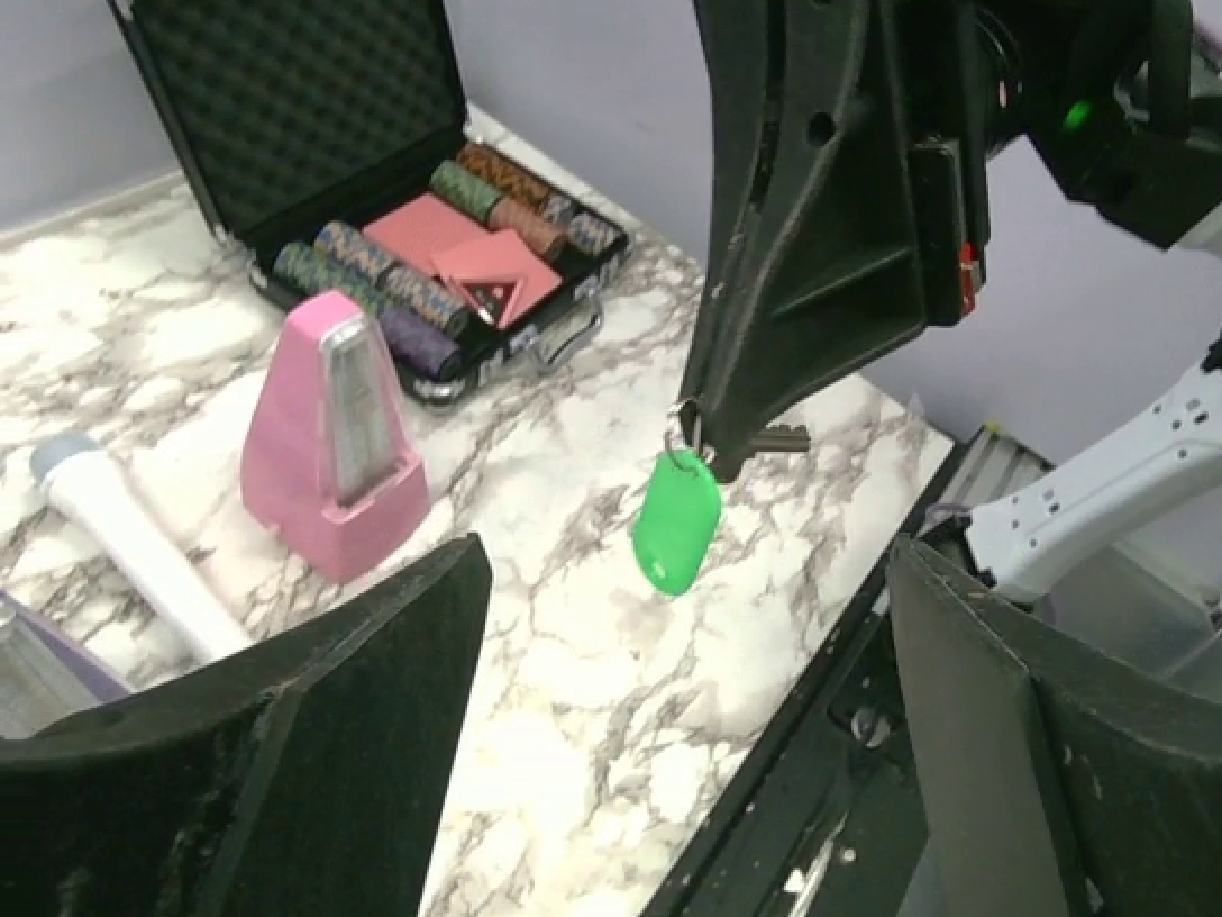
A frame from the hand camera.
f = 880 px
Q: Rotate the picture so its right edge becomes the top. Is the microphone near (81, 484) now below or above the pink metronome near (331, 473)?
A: below
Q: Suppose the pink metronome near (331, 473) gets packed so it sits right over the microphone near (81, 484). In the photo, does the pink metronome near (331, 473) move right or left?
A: left
